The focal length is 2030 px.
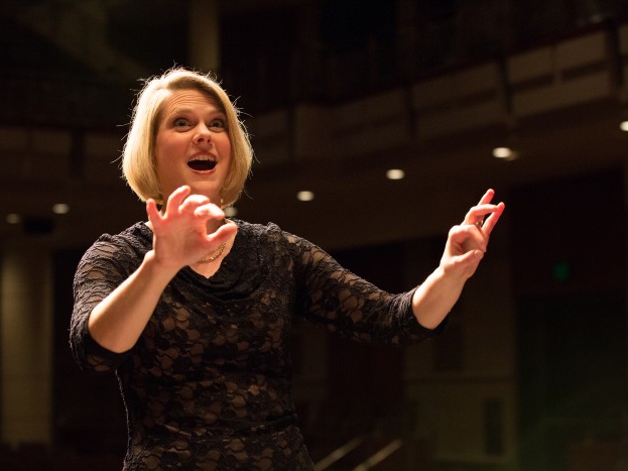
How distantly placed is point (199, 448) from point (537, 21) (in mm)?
12530

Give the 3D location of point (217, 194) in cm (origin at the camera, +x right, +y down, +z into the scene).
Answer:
(-15, -6, 310)

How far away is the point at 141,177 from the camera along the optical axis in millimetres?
3073

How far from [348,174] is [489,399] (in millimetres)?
2657

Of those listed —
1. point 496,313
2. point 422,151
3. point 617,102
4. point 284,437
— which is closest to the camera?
point 284,437

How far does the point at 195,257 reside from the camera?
2377mm

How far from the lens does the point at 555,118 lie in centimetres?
1480

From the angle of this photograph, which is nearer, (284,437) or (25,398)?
(284,437)

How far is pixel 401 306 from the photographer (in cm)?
294

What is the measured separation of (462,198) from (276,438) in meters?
16.8

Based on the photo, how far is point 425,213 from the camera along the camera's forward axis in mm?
20434

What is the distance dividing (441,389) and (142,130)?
55.5 feet

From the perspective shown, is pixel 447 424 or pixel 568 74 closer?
pixel 568 74

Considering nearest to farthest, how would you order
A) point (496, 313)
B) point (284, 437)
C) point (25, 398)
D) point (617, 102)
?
point (284, 437)
point (617, 102)
point (496, 313)
point (25, 398)

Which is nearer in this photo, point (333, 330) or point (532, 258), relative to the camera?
point (333, 330)

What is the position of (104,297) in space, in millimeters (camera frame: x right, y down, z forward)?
(-274, 80, 2644)

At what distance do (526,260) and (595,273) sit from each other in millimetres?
1292

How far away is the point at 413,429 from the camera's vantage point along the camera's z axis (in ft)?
62.0

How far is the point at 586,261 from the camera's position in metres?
18.4

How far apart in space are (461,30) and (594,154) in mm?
1546

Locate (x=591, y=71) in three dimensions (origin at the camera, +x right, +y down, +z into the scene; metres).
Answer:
(1.93, -1.14, 14.14)

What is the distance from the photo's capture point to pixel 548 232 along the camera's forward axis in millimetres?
18945

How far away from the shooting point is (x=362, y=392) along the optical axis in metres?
22.3
